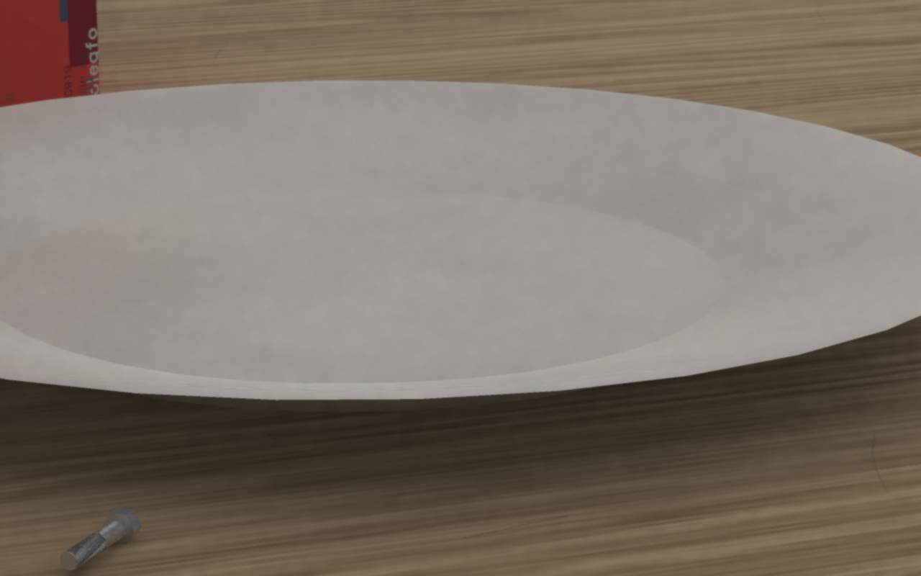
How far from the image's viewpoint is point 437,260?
56.8 centimetres

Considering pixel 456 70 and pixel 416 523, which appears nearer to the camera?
pixel 416 523

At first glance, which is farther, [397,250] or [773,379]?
[397,250]

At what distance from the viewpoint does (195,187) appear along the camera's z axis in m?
0.621

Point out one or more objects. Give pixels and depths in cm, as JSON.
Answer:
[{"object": "plate", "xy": [434, 242], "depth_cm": 58.1}]

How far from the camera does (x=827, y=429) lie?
477mm

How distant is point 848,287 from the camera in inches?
20.39

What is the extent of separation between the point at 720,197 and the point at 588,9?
0.285 m

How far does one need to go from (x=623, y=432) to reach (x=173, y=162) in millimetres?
186

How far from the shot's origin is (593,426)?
0.478 m

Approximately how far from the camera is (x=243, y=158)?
634 mm

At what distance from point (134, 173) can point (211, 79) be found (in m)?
0.149

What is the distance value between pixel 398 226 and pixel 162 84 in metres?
0.184

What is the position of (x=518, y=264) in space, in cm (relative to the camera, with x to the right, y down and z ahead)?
(1.2, -0.5, 56.4)

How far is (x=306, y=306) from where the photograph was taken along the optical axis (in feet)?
1.754

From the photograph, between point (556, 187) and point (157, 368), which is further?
point (556, 187)

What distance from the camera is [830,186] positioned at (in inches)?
23.19

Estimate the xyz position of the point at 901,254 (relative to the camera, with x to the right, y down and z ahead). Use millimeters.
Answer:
(83, -6, 534)
